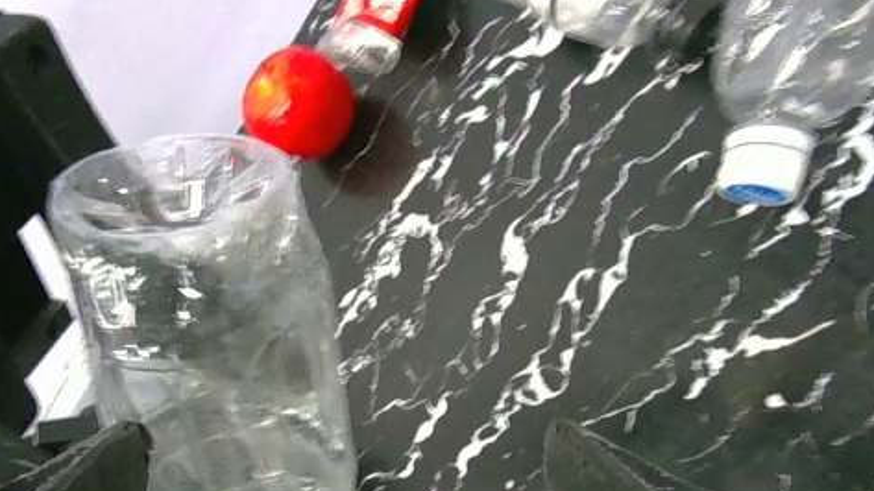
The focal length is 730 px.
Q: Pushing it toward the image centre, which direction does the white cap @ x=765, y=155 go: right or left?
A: left
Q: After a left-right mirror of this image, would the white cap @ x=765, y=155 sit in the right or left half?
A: left
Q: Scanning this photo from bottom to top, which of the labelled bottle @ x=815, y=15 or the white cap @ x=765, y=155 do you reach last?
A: the labelled bottle
